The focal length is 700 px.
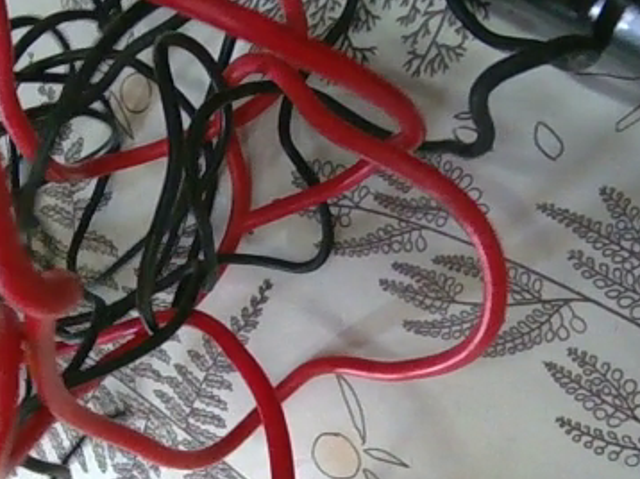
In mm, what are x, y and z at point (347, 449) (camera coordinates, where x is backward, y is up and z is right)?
(-112, -34, 4)

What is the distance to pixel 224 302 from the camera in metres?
0.12

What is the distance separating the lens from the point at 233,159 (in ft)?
0.38

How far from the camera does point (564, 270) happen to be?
98mm

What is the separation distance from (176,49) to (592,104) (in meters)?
0.07

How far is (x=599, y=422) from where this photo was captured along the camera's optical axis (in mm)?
96

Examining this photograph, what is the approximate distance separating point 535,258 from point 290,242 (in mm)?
38

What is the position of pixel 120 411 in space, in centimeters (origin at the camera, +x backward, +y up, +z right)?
(-13.1, -3.3, -3.9)

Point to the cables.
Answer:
(20, 294)

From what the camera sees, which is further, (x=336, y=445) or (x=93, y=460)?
(x=93, y=460)

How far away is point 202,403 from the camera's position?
123mm

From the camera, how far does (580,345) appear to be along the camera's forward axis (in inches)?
3.83

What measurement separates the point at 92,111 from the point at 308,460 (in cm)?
7.5

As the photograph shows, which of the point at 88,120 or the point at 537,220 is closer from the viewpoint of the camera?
the point at 537,220

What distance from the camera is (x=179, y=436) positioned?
12.5cm

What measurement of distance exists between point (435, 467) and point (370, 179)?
45 millimetres

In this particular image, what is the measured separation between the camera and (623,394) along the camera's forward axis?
0.312 feet
